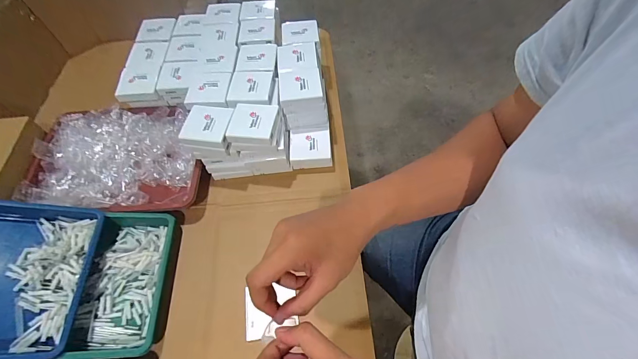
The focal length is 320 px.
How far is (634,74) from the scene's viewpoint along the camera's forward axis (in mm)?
195

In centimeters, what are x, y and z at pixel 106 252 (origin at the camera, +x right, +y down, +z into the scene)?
(-37.9, 13.1, 56.3)

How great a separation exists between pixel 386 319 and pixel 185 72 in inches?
42.32

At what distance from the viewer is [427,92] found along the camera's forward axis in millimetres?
1926

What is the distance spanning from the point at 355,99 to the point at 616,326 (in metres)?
1.91

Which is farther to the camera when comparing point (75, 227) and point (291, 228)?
point (75, 227)

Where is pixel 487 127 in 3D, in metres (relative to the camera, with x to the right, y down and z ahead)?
(0.210, -0.064, 0.395)

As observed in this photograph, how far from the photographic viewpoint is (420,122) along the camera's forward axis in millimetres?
1712

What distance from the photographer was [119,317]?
20.49 inches

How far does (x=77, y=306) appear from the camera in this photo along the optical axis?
0.50 m

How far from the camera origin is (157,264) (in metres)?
0.57

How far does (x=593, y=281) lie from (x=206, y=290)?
547 millimetres

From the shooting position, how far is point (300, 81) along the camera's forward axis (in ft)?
2.10

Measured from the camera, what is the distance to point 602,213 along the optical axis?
7.13 inches

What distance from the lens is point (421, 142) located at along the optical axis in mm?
1663

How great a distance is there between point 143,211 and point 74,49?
792 mm

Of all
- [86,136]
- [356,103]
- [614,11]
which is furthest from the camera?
[356,103]

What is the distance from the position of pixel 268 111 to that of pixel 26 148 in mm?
484

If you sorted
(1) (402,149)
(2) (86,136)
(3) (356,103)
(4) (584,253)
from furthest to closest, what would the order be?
(3) (356,103), (1) (402,149), (2) (86,136), (4) (584,253)

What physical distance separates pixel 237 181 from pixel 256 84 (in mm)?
207

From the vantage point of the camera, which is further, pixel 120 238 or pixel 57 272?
pixel 120 238

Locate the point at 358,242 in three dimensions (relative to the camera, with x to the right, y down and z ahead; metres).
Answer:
(0.039, 0.062, 0.311)

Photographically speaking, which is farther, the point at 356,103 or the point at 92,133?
the point at 356,103
